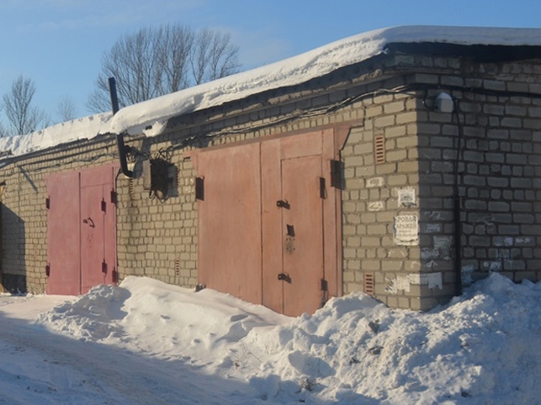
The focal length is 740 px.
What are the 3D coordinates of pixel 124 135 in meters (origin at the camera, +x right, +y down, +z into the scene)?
(-2.81, -1.28, 14.12)

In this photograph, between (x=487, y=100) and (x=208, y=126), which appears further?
(x=208, y=126)

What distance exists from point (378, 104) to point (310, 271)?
2454 millimetres

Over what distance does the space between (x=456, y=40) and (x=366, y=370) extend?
13.0ft

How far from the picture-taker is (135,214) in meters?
14.0

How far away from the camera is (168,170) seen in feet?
43.3

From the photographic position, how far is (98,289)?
13.0 metres

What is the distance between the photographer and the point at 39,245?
1733 cm

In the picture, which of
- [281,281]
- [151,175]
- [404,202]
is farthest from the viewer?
[151,175]

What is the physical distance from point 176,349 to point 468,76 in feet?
17.2

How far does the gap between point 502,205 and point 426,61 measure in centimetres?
207

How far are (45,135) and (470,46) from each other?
10921mm

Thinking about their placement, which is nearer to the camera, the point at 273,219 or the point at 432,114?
the point at 432,114

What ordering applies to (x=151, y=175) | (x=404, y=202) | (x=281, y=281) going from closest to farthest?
(x=404, y=202)
(x=281, y=281)
(x=151, y=175)

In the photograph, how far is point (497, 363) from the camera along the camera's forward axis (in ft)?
25.1

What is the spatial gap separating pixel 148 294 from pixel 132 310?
422 millimetres

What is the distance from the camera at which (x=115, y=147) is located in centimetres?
1460

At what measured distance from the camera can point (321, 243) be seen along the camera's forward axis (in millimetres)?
9814

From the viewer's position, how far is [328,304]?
902 cm

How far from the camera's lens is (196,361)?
30.7 ft

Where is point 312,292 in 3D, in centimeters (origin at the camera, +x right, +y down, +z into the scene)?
(57, 122, 990)

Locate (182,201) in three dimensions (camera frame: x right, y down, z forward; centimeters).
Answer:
(-154, -2, 1280)

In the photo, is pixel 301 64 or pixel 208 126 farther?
pixel 208 126
